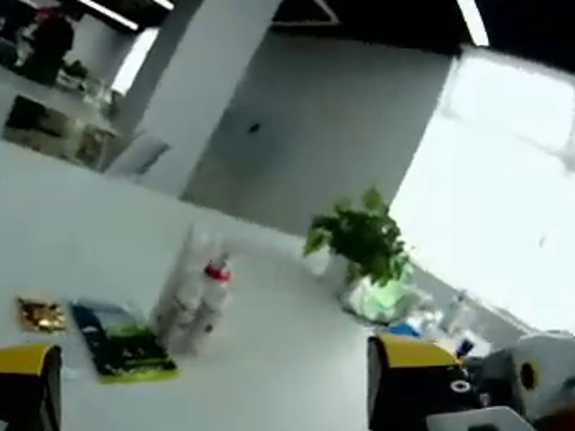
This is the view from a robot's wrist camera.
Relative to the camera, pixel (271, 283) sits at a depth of 0.988m.
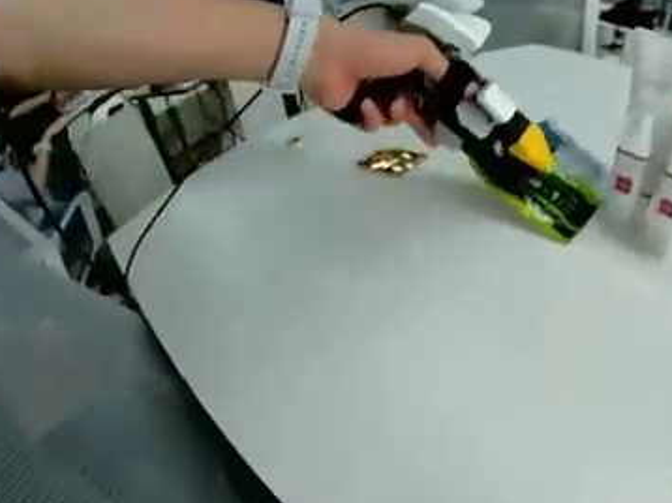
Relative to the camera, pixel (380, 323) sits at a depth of 0.272m.
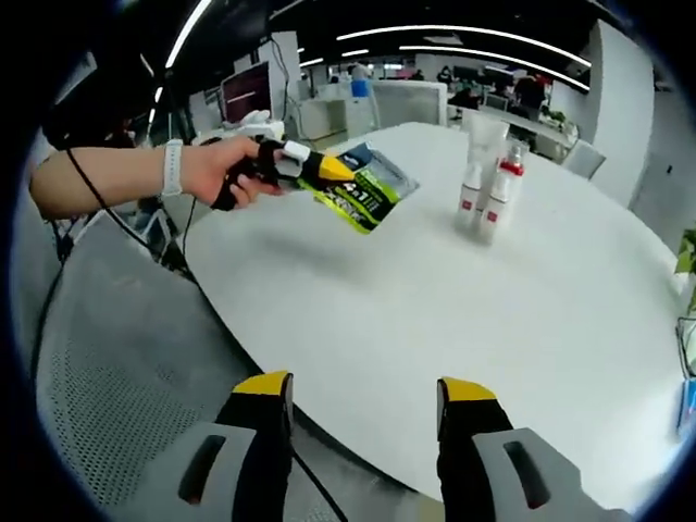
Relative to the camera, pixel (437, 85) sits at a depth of 0.818m.
